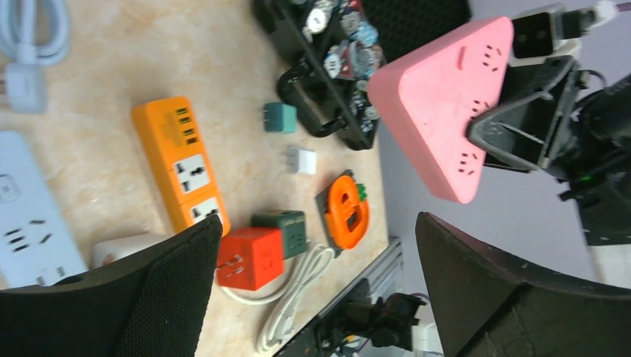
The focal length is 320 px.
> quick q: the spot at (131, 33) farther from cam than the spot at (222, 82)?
No.
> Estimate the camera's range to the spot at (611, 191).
0.308 m.
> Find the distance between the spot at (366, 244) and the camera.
0.725 m.
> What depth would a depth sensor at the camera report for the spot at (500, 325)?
0.080 m.
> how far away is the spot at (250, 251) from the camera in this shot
0.355 m.
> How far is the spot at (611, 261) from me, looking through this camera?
0.336 m.
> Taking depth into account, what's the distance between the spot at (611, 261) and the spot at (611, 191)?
0.084 m.
